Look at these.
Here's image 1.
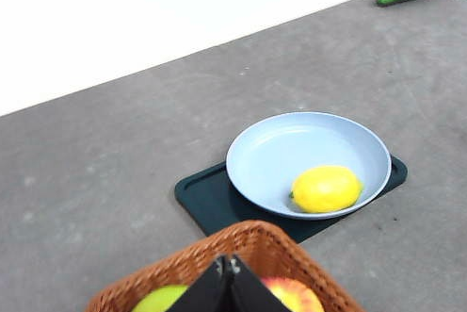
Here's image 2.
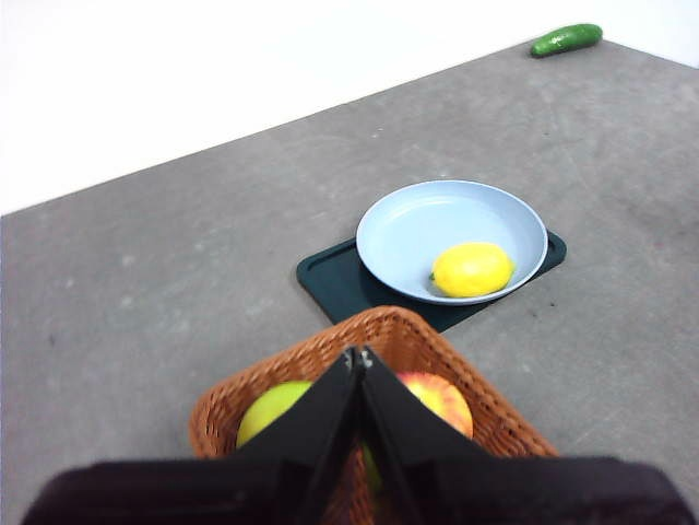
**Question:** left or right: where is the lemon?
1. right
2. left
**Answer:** 1

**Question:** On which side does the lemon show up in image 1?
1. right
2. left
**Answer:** 1

